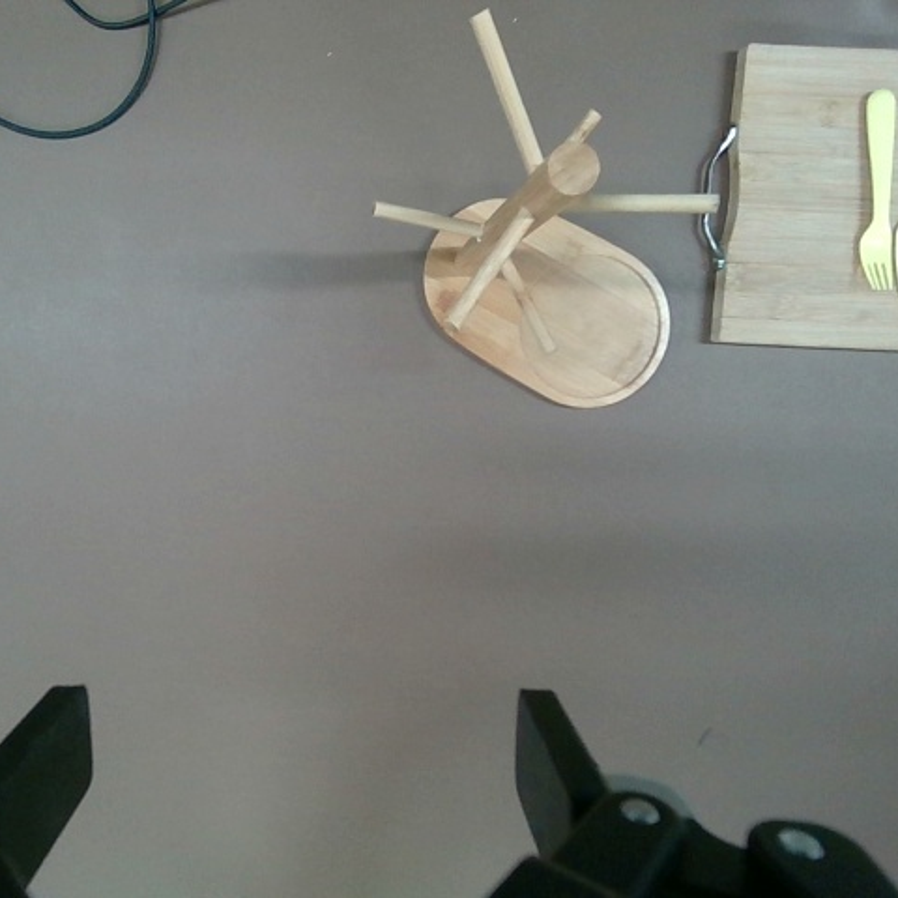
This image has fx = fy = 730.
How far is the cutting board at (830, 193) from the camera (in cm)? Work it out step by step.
Physical span ≈ 24.0 cm
Endpoints: (825, 347), (836, 48)
Span in pixels = sqrt((836 - 825)^2 + (347 - 48)^2) = 299 px
Distance = focal length * physical span / span in pixels = 730 * 24.0 / 299 = 58.6 cm
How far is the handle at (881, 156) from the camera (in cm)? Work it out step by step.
Physical span ≈ 10.1 cm
Endpoints: (881, 90), (881, 219)
Span in pixels = 219 - 90 = 129 px
Distance = focal length * physical span / span in pixels = 730 * 10.1 / 129 = 57.2 cm
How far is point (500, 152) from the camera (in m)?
0.606
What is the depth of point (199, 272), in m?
0.616
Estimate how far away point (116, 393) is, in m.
0.627
